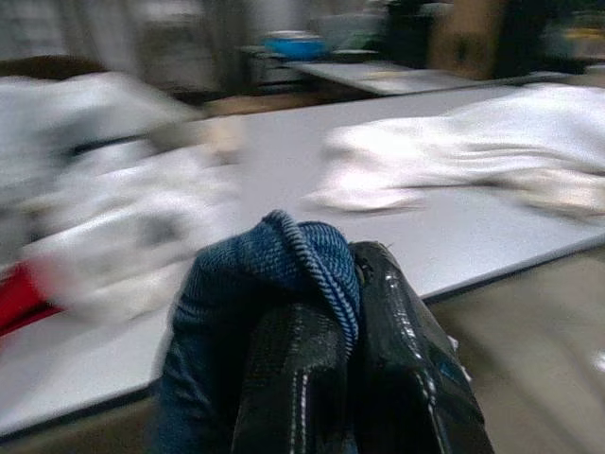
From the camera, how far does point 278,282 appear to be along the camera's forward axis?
68 mm

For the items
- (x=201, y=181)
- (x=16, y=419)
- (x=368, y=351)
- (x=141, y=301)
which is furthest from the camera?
(x=201, y=181)

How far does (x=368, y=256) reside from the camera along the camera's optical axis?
3.05 inches

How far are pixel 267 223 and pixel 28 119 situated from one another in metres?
0.366

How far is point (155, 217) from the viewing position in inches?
14.72

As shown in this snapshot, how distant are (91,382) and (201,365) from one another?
10.24 inches

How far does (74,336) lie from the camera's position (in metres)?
0.322

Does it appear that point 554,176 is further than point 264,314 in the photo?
Yes

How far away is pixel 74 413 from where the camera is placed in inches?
10.62

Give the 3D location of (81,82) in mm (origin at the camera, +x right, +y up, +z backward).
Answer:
(-237, 158, -400)

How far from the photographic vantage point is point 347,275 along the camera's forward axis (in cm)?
6.9

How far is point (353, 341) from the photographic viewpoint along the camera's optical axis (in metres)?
0.065

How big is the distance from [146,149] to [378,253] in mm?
443

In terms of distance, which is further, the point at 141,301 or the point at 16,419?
the point at 141,301

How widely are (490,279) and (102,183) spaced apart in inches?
15.94

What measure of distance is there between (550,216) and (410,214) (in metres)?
0.187

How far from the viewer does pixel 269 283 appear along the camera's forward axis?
0.068 meters

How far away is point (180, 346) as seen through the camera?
8.3cm

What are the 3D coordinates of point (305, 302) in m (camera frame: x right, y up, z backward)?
(0.000, -0.012, -0.066)

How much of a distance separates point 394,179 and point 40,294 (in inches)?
18.33

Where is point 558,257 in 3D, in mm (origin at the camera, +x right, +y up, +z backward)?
(286, -29, -431)

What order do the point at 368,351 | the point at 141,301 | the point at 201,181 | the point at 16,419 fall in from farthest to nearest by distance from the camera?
the point at 201,181 > the point at 141,301 > the point at 16,419 > the point at 368,351
